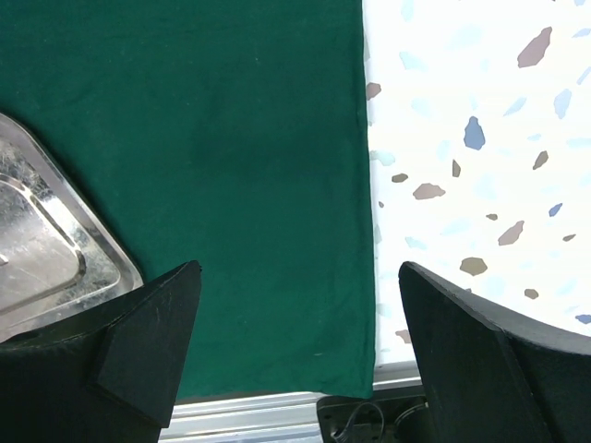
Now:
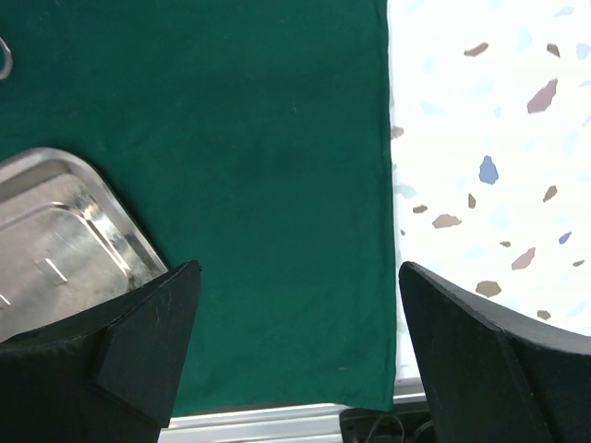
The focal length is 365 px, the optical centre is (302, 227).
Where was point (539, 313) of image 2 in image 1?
[527, 292]
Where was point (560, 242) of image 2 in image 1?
[551, 214]
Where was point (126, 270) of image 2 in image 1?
[75, 249]
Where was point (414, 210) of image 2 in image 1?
[393, 179]
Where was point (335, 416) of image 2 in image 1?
[312, 405]
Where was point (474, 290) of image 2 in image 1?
[458, 267]
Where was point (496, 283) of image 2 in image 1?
[482, 260]
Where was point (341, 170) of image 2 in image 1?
[311, 132]
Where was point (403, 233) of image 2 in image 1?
[381, 204]
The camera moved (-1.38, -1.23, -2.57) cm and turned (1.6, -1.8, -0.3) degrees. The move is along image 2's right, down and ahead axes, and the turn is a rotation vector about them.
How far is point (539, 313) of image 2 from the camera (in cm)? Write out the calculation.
Match in image 1: (527, 292)
Lens distortion: small
With the camera's turn undone = (527, 292) rotated by (-1.6, 1.8, 0.3) degrees = (544, 305)
Parallax in y = 305 - 313 = -8 px, too small to triangulate
Depth: about 30.1 cm
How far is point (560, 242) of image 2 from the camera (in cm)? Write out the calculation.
Match in image 1: (551, 214)
Lens distortion: small
With the camera's turn undone = (551, 214) rotated by (-1.6, 1.8, 0.3) degrees = (568, 225)
Parallax in y = 225 - 242 = -17 px
Pixels from centre = 225 - 227 = -2 px
Depth = (focal length * move down - pixels from centre * move ahead) / parallax = (365 * (-1.23) - (-2) * (-2.57)) / (-17) = (-448.95 - 5.14) / (-17) = -454.09 / (-17) = 26.7 cm
